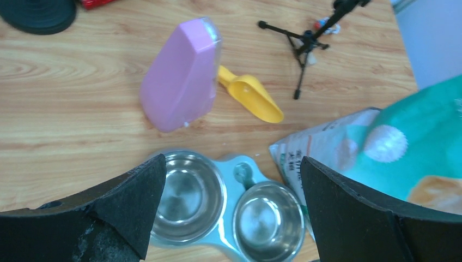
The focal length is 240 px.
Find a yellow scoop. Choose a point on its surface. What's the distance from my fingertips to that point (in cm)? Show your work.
Where the fingertips would meet: at (233, 160), depth ≈ 14.9 cm
Yellow scoop: at (244, 87), depth ≈ 43.9 cm
Forward = object depth - fingertip depth = 43.9 - 14.9 = 29.0 cm
Right of the fingertips ≈ 1.9 cm
Down from the fingertips ≈ -10.2 cm
Distance = sqrt(forward^2 + right^2 + down^2) = sqrt(29.0^2 + 1.9^2 + (-10.2)^2) = 30.8 cm
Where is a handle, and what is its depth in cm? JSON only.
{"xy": [226, 76], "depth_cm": 44.1}
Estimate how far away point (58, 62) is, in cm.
37.5
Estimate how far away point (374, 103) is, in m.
0.625
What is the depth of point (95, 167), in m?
0.357
